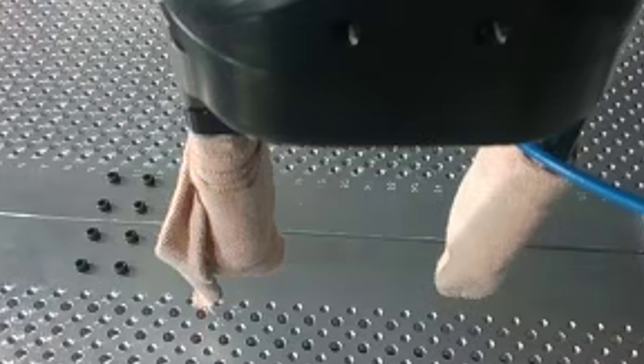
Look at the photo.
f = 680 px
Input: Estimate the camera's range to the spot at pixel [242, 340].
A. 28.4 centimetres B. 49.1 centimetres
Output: B. 49.1 centimetres
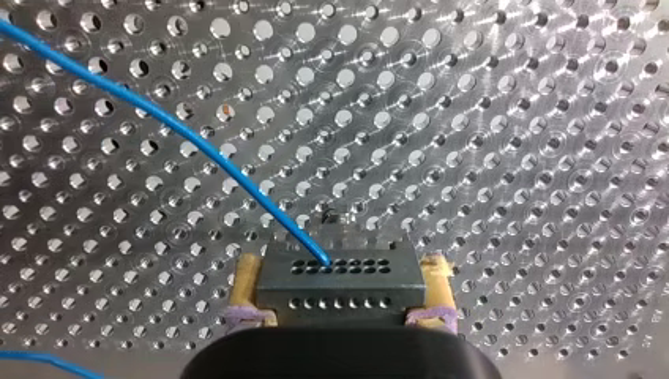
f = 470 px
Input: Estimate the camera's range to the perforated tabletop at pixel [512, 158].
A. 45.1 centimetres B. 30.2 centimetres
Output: B. 30.2 centimetres
